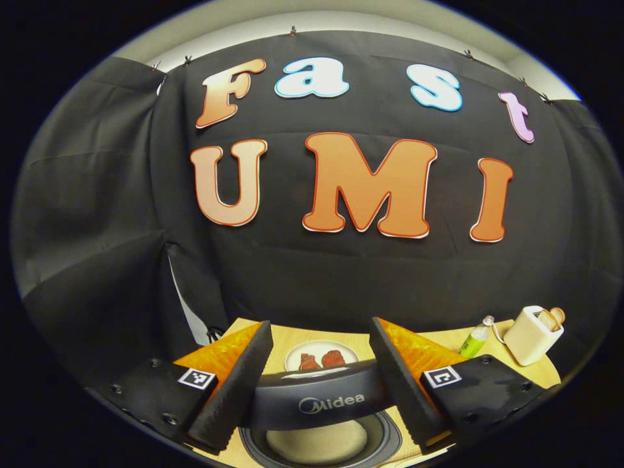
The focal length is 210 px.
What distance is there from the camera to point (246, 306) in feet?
2.679

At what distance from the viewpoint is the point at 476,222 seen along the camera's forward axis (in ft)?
1.653

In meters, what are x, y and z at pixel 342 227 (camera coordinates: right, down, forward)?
(0.087, -0.022, 0.592)

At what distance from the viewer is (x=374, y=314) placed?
2.147ft

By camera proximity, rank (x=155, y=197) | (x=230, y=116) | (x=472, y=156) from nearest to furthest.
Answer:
(x=472, y=156)
(x=230, y=116)
(x=155, y=197)

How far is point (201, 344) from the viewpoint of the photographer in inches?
36.49

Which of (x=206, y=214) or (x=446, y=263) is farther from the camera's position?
(x=206, y=214)

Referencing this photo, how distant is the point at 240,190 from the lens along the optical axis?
0.634 m

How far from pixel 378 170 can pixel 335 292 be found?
45.0cm

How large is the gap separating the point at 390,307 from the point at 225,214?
0.684 metres

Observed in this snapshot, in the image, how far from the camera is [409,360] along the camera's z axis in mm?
80

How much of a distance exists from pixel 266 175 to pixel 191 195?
1.325 ft

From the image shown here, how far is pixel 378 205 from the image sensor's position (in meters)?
0.552

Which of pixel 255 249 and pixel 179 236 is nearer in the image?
pixel 255 249

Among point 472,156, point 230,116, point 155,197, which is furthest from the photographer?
point 155,197

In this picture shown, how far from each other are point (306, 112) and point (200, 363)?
665mm

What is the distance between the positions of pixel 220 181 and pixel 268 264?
0.369m

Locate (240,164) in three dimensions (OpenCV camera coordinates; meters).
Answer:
(-0.228, -0.254, 0.602)

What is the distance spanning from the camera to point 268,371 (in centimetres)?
45.6

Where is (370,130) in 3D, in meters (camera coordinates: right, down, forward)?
(0.162, -0.335, 0.504)

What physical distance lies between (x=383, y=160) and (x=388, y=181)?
66mm

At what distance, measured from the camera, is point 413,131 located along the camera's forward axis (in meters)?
0.480
